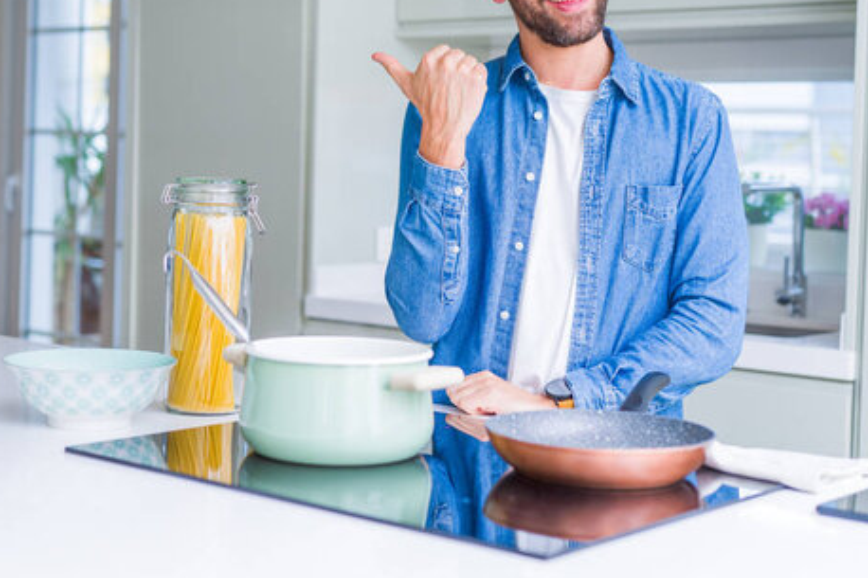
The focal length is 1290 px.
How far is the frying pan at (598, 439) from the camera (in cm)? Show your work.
Opposite edges: (500, 456), (714, 438)
True size ~ 18.2 cm
Size in pixels = sqrt((714 - 500)**2 + (456 - 438)**2) = 215 px
Depth = focal length * true size / size in pixels = 1290 * 18.2 / 215 = 109.2 cm
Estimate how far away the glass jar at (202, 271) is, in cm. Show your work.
Opposite edges: (211, 177), (216, 414)
True size ~ 27.1 cm
Size in pixels = sqrt((216 - 211)**2 + (414 - 177)**2) = 237 px
Depth = focal length * true size / size in pixels = 1290 * 27.1 / 237 = 147.5 cm
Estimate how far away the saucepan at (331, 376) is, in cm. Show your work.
Opposite edges: (168, 259), (462, 372)
True size ~ 28.1 cm
Size in pixels = sqrt((462 - 168)**2 + (372 - 259)**2) = 315 px
Depth = focal length * true size / size in pixels = 1290 * 28.1 / 315 = 115.1 cm
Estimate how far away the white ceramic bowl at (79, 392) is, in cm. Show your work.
Opposite edges: (4, 361), (173, 366)
True size ~ 17.7 cm
Size in pixels = sqrt((173 - 4)**2 + (366 - 361)**2) = 169 px
Depth = focal length * true size / size in pixels = 1290 * 17.7 / 169 = 135.1 cm
